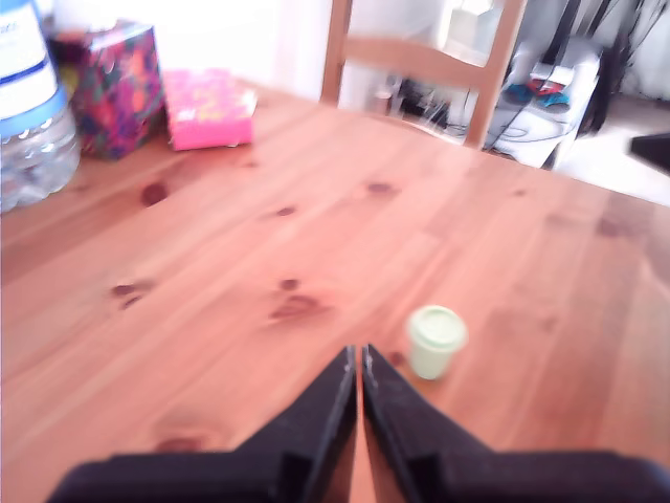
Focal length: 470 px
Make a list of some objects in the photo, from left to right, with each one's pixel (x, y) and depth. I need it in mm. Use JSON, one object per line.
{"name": "clear plastic water bottle", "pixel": [40, 148], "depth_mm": 426}
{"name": "colorful patterned box", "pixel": [111, 77], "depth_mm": 462}
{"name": "colorful patterned box", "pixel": [206, 108], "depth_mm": 541}
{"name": "wooden chair", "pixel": [405, 58], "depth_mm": 807}
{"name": "pale green cup", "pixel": [437, 333], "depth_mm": 298}

